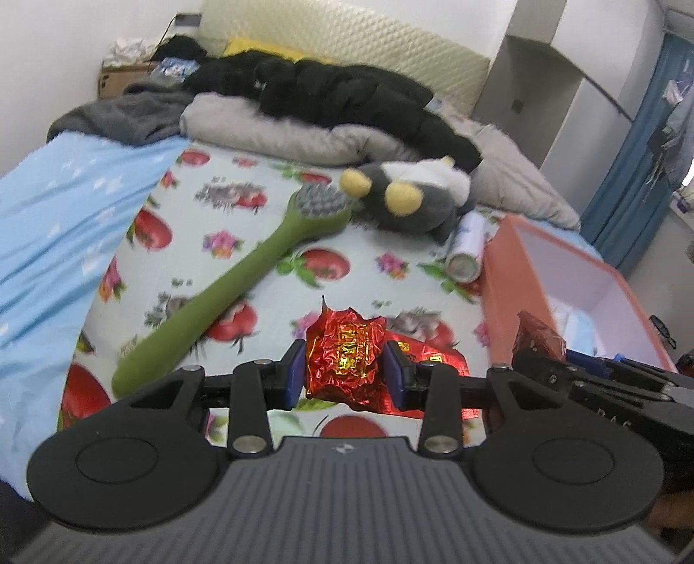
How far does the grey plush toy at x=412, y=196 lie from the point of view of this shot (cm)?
47.5 cm
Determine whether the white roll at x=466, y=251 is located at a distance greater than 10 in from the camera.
yep
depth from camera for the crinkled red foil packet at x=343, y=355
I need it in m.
0.144 m
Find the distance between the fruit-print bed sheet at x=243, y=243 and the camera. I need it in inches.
17.3 in
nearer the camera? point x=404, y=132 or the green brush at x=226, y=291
the green brush at x=226, y=291
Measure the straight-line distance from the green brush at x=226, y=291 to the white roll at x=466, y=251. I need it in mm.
362 mm
